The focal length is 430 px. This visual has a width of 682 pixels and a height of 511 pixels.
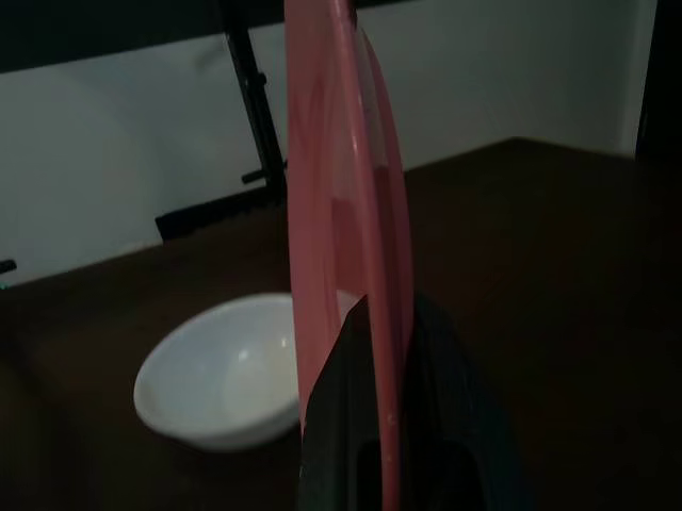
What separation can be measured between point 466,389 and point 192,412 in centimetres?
27.5

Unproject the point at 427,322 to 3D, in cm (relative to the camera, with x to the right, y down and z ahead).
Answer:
(1.6, 1.4, 8.3)

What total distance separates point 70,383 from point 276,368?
0.195 m

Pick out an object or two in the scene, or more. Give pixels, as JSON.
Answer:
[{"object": "plate", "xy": [338, 214]}]

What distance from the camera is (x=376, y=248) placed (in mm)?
68

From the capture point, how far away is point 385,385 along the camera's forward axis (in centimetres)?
6.8

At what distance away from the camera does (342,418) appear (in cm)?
6.7

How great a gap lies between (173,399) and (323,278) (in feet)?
0.619

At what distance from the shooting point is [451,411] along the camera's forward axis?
0.217ft

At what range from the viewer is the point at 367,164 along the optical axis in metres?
0.066

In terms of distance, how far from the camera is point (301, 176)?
7.55 inches

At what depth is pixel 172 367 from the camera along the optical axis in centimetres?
31.9

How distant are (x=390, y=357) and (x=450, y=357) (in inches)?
0.49

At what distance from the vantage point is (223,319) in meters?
0.362

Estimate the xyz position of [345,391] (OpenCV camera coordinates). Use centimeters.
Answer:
(0.1, 2.3, 7.0)
